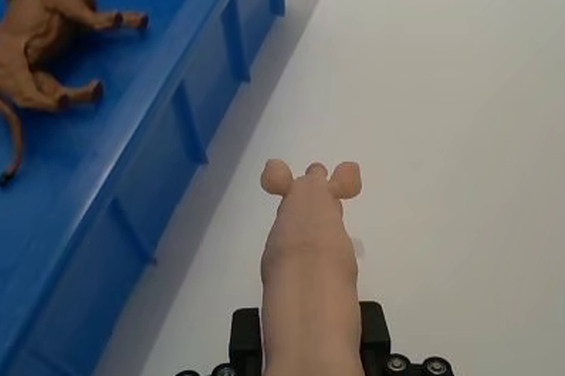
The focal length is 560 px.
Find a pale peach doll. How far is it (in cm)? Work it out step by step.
Pixel: (311, 253)
Edges: (261, 300), (358, 300)
Size in the image = 358 - 261 = 97 px
True size ~ 2.7 cm
Distance = focal length * true size / size in the image = 560 * 2.7 / 97 = 15.6 cm
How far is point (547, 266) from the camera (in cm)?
20.7
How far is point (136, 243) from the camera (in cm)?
18.9
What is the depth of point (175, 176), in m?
0.209
